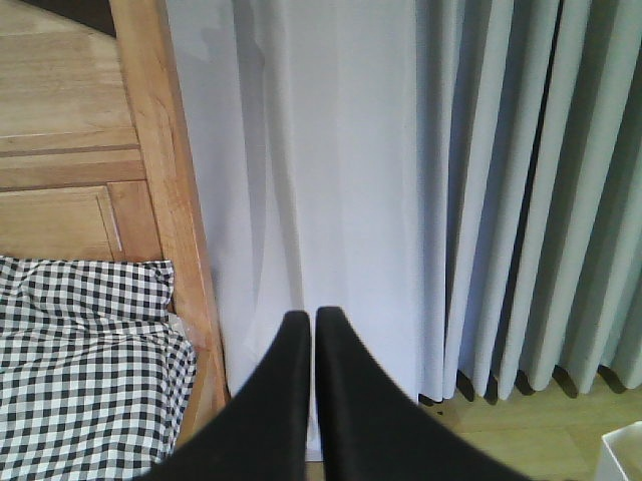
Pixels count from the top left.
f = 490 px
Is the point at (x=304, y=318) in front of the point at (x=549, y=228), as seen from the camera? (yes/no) Yes.
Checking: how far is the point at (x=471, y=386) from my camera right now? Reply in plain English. Depth: 52.6 inches.
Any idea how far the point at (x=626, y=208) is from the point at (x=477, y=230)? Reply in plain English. Roughly 12.4 inches in a straight line.
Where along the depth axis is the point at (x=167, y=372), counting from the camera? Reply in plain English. 28.6 inches or so.
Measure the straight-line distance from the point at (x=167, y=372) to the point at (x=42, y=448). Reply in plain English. That's roughly 6.9 inches.
